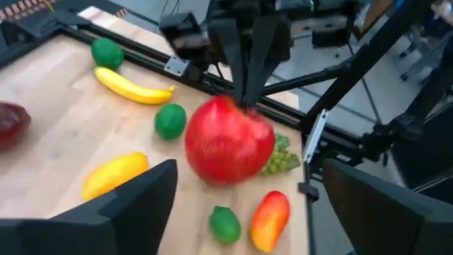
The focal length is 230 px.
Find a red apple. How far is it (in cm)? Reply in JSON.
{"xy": [230, 137], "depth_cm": 17.2}
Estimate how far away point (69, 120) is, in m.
0.456
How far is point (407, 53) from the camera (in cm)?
439.4
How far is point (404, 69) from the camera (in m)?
4.250
